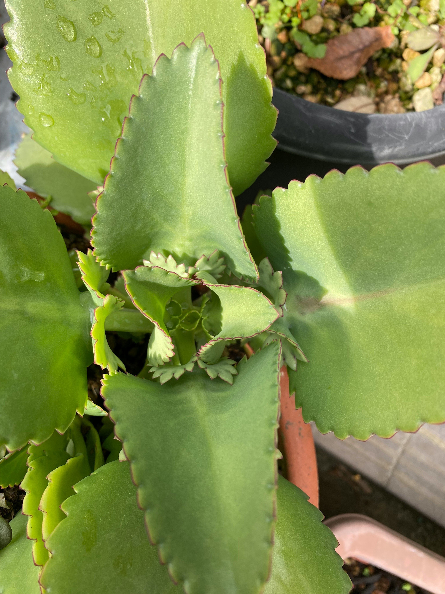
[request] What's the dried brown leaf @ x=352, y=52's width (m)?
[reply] 0.026 meters.
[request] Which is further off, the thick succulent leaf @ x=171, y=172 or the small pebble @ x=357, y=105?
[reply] The small pebble.
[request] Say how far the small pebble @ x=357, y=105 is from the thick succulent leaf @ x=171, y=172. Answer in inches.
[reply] 9.2 inches.
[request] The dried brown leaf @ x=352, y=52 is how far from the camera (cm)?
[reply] 50.1 centimeters.
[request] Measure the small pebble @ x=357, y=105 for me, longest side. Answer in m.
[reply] 0.029 meters.
